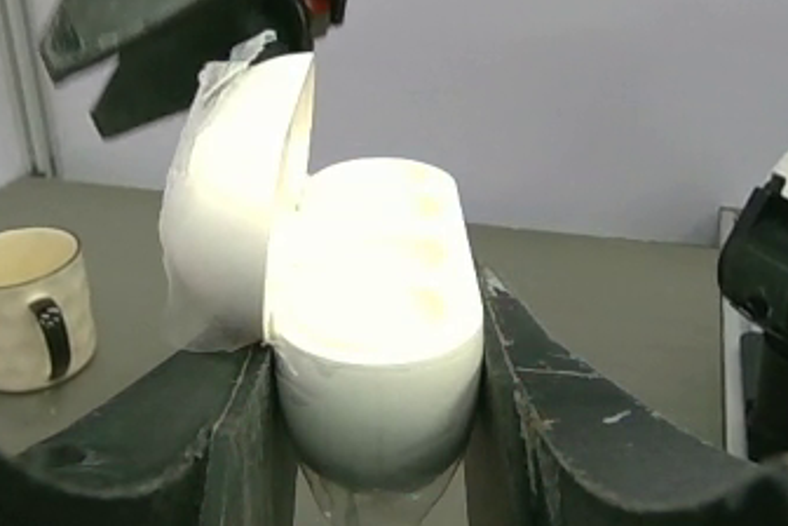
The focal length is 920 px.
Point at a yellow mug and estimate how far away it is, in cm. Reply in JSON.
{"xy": [24, 308], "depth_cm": 59.0}
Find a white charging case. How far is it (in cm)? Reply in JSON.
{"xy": [369, 308], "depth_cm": 10.5}
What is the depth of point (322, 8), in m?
0.308
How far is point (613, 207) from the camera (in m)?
0.857
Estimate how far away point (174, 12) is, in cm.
25.7
